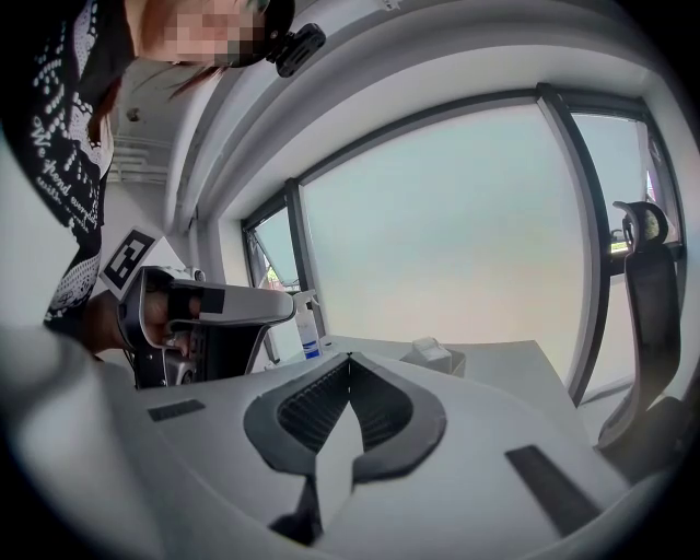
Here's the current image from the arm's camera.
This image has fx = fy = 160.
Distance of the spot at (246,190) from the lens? 103.8 cm
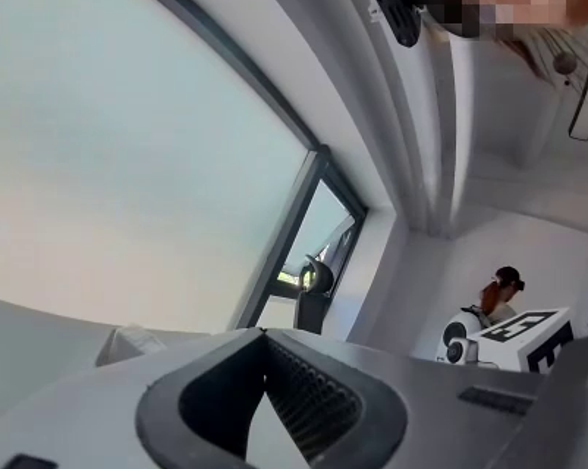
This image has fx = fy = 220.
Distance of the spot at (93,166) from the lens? 51.6 cm
